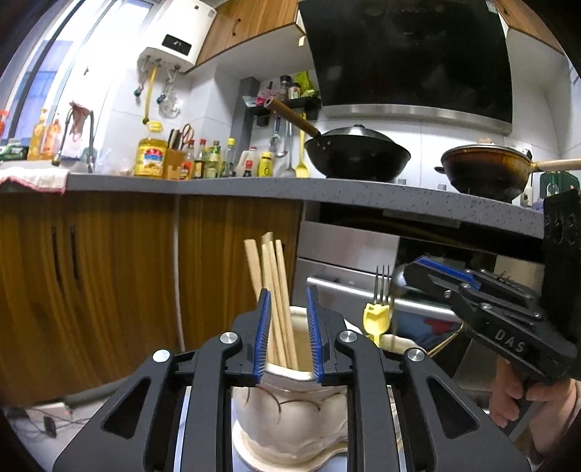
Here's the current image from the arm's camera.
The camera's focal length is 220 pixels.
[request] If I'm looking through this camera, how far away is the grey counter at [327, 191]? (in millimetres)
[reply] I'd say 388 mm.
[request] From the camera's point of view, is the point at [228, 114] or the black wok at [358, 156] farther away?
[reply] My answer is the point at [228, 114].
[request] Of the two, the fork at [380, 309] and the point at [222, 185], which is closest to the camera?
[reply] Going with the fork at [380, 309].
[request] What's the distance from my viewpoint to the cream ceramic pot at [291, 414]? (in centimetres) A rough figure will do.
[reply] It's about 10 cm away.
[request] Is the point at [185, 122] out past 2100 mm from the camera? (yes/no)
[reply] no
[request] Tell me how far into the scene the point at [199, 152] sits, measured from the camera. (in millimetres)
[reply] Roughly 931 mm.
